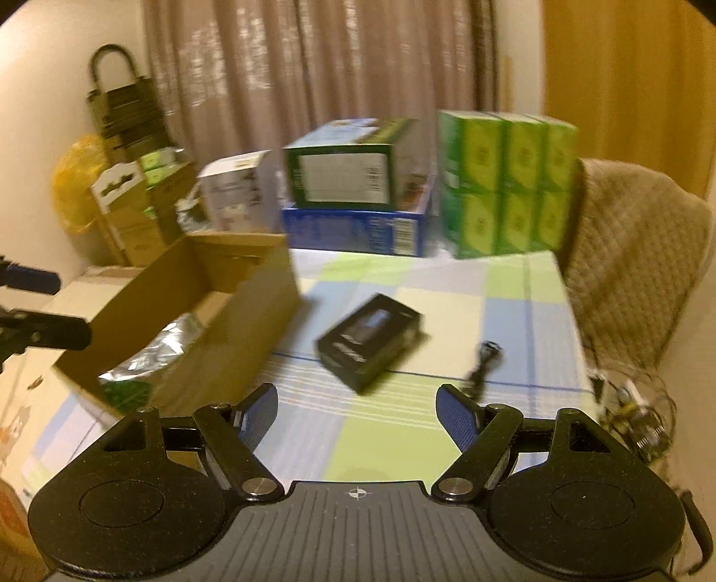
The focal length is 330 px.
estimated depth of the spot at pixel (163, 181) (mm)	1133
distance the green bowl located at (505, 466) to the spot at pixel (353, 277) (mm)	Not found
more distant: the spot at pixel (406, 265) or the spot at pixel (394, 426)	spot at pixel (406, 265)
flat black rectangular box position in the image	(371, 340)
